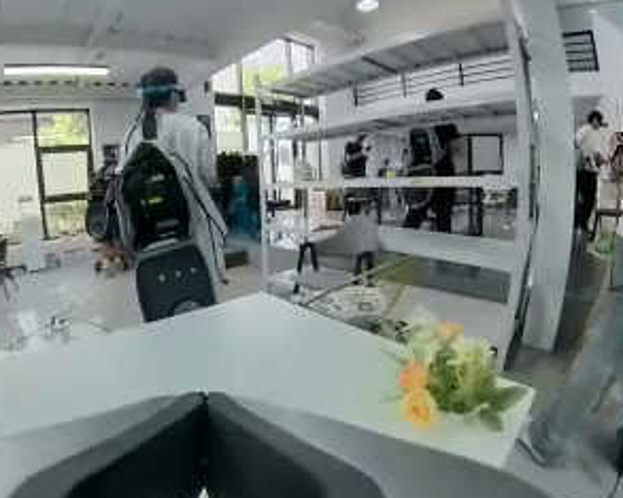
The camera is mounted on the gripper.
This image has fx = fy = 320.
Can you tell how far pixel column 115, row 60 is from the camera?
337.4cm.
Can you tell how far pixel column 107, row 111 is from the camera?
425.4cm.
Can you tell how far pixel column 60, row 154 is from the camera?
398.1cm.
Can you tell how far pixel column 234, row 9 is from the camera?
282.0cm.
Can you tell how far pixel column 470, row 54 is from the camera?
200.2cm.
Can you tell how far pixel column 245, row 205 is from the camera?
495.8cm.
